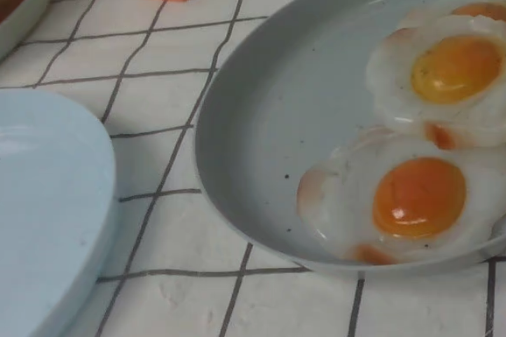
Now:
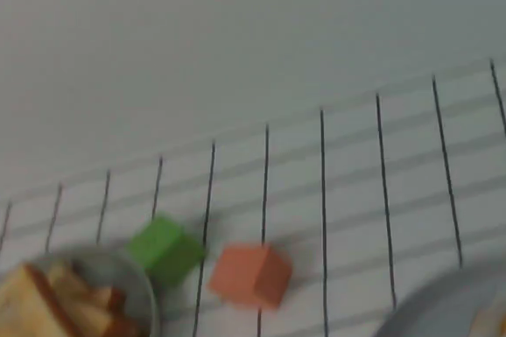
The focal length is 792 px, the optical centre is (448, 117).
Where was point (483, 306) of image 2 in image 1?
[423, 5]
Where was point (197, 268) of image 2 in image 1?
out of view
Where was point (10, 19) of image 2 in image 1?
out of view
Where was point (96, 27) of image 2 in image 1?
out of view
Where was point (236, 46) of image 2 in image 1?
out of view
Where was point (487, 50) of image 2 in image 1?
out of view
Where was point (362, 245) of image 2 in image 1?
out of view
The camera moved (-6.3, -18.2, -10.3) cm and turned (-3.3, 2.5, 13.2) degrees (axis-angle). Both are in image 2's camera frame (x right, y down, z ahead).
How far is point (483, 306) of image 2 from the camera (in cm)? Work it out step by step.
Same point in image 1: (423, 5)
Lens distortion: small
Without the rotation = (423, 5) rotated by (3.3, -2.5, -13.2) degrees = (358, -29)
Parallax in y = -29 - 306 = -335 px
Pixels from centre = -29 - 117 = -146 px
Depth = (focal length · move down - pixels from centre · move ahead) / parallax = (792 · (-18.2) - (-146) · (-10.3)) / (-335) = (-14414.4 - 1503.8) / (-335) = -15918.2 / (-335) = 47.5 cm
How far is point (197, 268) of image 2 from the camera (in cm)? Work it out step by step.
Same point in image 1: out of view, so can't triangulate
Depth by eye ≈ 57.9 cm
